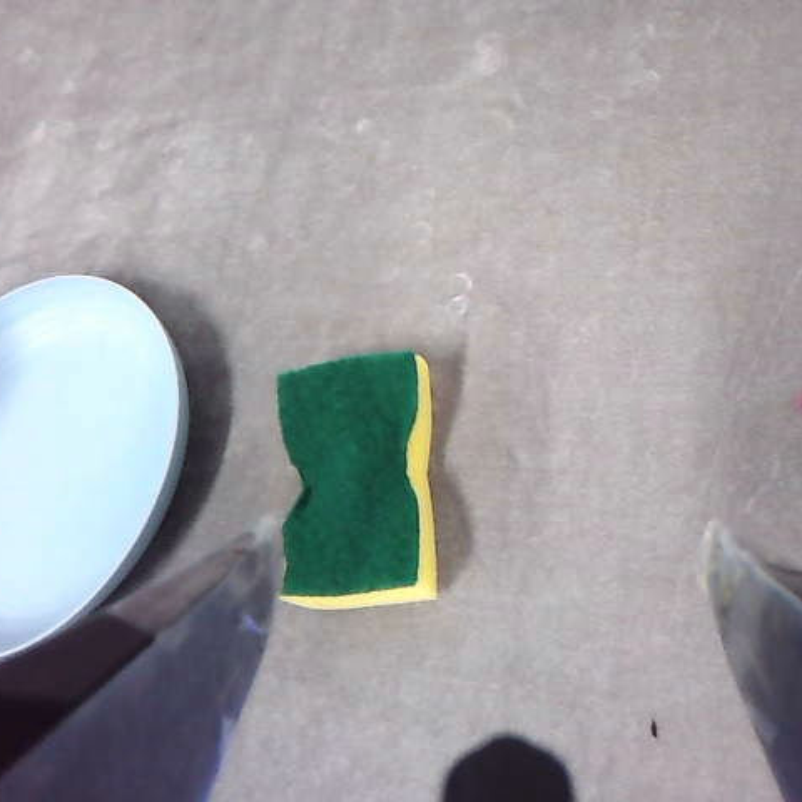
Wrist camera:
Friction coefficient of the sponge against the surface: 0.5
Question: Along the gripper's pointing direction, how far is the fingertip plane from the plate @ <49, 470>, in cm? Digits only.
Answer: 24.0

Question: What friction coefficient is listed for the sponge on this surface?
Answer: The listed friction coefficient is 0.5.

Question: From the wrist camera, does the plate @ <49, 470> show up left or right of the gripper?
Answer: left

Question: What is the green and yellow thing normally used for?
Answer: It's normally used for scrubbing and washing dishes or wiping surfaces.

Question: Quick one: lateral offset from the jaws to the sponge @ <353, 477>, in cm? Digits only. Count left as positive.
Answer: +5.7

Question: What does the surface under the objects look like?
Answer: It's a greyish-beige, fabric-like surface with some creases and small marks.

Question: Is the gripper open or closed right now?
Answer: The gripper is open, with its two fingers spread wide apart.

